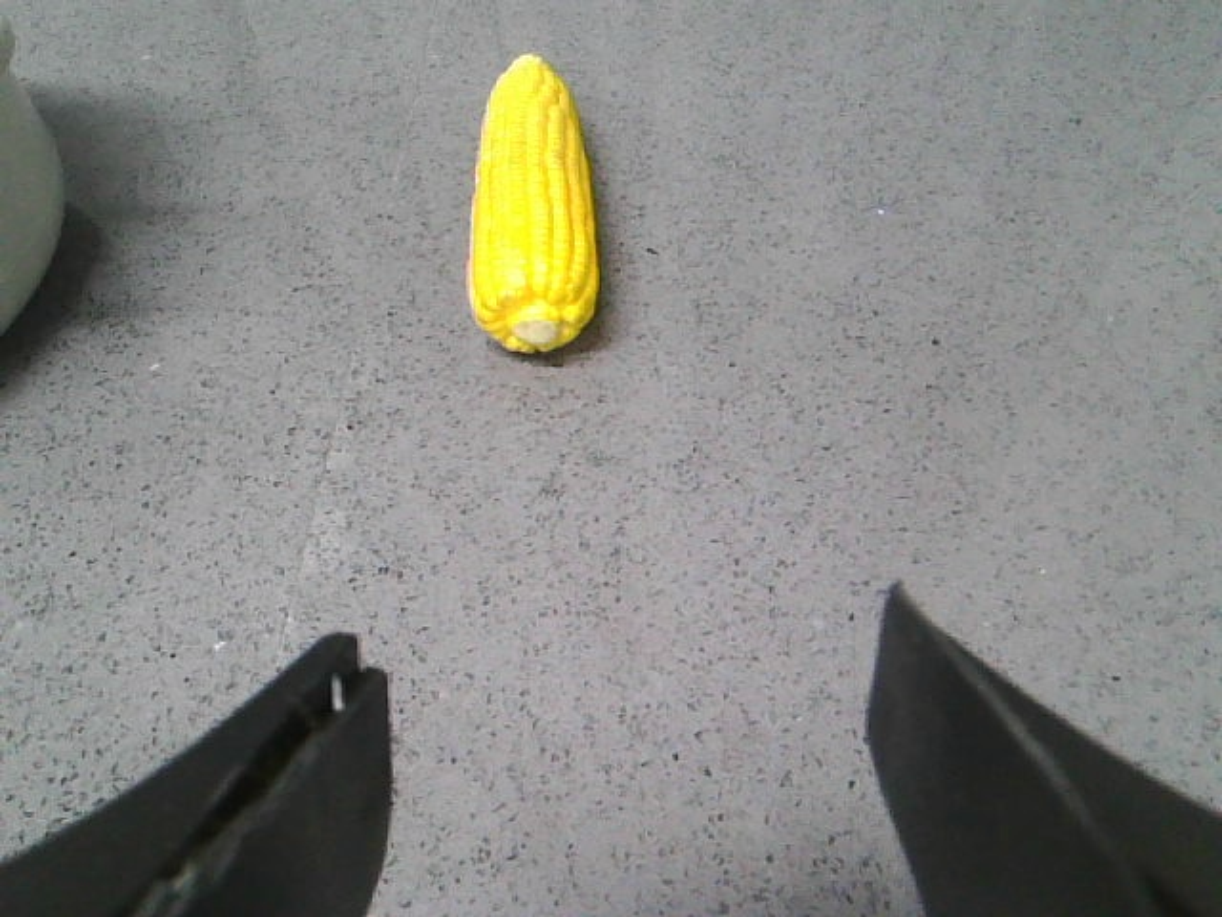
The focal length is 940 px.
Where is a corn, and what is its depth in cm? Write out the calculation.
Position in the image: (531, 266)
Opposite edges: (472, 204), (592, 204)
Size in pixels = 592 - 472 = 120 px
Physical size: about 5.0 cm
Distance from the camera = focal length * physical size / size in pixels = 940 * 5.0 / 120 = 39.2 cm
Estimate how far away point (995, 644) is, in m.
0.305
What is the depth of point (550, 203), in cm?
37.7
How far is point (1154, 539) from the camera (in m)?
0.326
